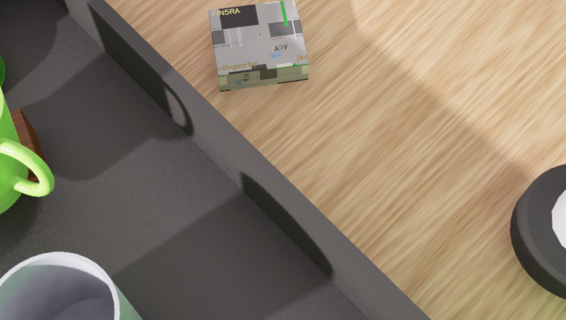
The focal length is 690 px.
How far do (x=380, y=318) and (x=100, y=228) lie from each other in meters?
0.238

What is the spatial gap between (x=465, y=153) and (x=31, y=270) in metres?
0.366

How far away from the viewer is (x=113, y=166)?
1.947 ft

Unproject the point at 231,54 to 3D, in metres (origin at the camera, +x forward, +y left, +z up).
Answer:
(0.614, 0.046, 0.094)

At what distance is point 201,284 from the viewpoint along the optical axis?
0.549 metres

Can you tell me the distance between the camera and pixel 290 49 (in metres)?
0.616

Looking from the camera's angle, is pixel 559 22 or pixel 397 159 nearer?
pixel 397 159

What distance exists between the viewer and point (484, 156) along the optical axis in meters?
0.603

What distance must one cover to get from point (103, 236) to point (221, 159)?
0.376 feet

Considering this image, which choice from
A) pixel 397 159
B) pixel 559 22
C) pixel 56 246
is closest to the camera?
pixel 56 246

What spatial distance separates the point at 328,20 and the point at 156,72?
19.5 centimetres

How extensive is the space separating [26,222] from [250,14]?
26.6 cm

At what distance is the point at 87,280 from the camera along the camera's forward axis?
49.3 centimetres

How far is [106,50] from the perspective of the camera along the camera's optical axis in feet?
2.096

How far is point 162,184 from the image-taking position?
587 mm

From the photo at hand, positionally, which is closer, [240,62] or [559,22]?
[240,62]

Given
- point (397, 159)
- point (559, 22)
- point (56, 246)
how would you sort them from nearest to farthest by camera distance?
point (56, 246) < point (397, 159) < point (559, 22)

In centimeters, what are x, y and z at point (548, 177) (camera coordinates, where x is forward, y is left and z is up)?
(55.6, -21.3, -1.4)

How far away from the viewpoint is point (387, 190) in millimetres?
588

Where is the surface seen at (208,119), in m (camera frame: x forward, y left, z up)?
(0.532, 0.057, 0.031)

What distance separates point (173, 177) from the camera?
0.590 metres

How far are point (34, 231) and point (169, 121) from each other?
14.6cm
